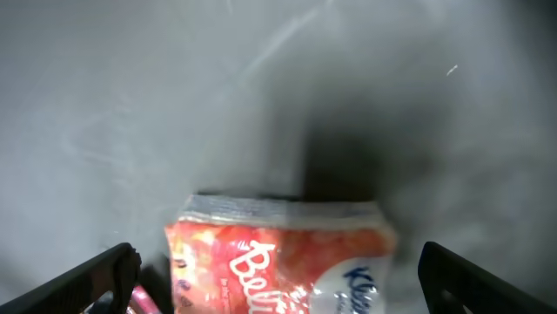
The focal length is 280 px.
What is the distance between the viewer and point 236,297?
0.303 feet

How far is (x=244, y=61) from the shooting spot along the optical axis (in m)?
0.098

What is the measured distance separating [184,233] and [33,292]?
0.124 feet

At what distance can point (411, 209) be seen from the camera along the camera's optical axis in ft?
0.356

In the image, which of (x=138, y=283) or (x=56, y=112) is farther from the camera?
(x=138, y=283)

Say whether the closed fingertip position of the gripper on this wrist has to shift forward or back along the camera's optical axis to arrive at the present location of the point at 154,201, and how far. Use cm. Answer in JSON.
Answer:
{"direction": "forward", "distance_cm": 2.3}

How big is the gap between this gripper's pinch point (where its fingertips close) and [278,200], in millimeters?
23

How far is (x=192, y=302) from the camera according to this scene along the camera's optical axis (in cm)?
9.6

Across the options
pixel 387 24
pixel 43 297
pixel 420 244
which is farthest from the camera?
pixel 420 244

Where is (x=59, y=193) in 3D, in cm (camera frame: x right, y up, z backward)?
(-9.5, -1.5, -12.1)

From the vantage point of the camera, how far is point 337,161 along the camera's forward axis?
106 millimetres

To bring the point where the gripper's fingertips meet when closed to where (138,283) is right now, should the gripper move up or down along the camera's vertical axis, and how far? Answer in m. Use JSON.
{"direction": "down", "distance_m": 0.025}

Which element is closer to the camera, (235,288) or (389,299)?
(235,288)

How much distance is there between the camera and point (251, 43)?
96mm

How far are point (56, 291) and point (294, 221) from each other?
64mm

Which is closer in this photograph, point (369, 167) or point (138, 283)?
point (369, 167)

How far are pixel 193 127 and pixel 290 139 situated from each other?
37 mm

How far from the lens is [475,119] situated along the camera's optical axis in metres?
0.097

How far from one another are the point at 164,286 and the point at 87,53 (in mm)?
103

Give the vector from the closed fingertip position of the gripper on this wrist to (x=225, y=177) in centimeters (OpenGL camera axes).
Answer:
(-2.0, 2.6, -1.7)

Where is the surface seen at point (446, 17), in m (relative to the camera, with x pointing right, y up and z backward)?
(0.053, 0.044, -0.088)

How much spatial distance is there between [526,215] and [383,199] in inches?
2.10

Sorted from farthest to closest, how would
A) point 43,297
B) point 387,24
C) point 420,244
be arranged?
point 420,244 > point 387,24 > point 43,297

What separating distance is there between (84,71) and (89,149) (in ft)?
0.100

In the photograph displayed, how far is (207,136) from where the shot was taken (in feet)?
0.353

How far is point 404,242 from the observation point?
11.3cm

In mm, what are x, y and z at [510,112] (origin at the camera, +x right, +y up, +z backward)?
(78, 15, -95)
